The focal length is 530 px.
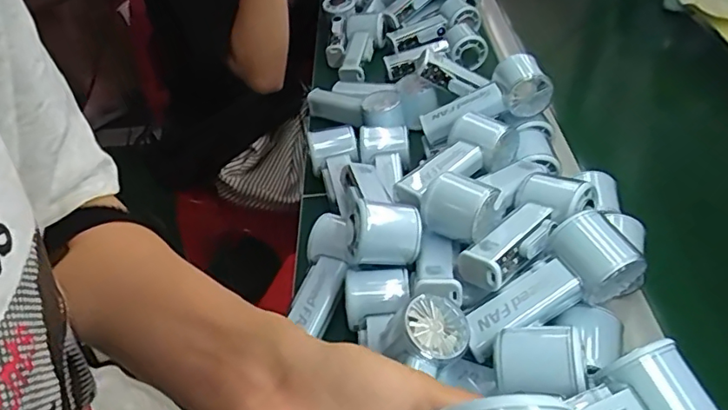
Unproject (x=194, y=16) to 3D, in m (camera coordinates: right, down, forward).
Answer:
(-0.306, -0.339, 0.957)

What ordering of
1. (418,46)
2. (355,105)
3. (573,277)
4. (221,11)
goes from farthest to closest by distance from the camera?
(221,11), (418,46), (355,105), (573,277)

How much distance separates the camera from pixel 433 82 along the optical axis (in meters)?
0.683

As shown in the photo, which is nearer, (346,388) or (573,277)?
(346,388)

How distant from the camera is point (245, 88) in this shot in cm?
95.0

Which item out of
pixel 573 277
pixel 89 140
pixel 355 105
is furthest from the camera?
pixel 355 105

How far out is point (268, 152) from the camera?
96.2 centimetres

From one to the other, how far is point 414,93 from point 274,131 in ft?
1.138

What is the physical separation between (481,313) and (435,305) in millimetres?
40

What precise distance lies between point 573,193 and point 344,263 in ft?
0.724

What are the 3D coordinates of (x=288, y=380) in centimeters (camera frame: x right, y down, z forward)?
(-2.8, 6.5, 19.8)

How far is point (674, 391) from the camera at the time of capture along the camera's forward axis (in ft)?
1.077

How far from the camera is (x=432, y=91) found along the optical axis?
2.274 ft

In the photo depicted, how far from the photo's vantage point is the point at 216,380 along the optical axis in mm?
205

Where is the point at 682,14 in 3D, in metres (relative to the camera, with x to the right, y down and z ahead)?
(0.494, -0.296, 0.824)

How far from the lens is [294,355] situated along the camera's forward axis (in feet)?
0.668

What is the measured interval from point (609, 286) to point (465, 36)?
0.492 meters

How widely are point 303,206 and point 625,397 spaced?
0.400 meters

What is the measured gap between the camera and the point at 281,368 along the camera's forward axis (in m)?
0.201

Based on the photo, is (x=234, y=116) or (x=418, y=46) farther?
(x=234, y=116)

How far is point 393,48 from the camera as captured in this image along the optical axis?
854 mm

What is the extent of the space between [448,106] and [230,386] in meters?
0.491
